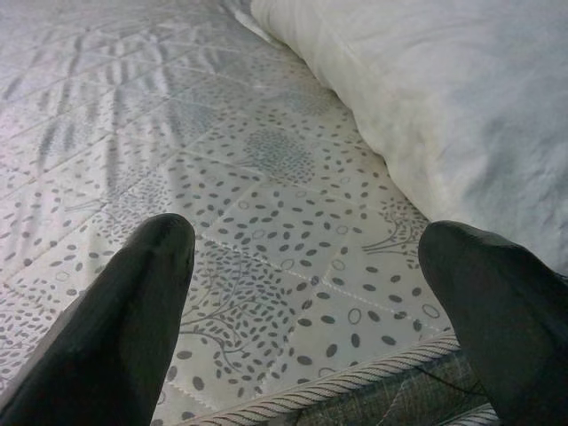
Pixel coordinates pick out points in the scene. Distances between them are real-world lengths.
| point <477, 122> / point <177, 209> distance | 0.232 m. |
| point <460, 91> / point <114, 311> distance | 0.235 m. |
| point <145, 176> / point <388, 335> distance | 0.257 m. |
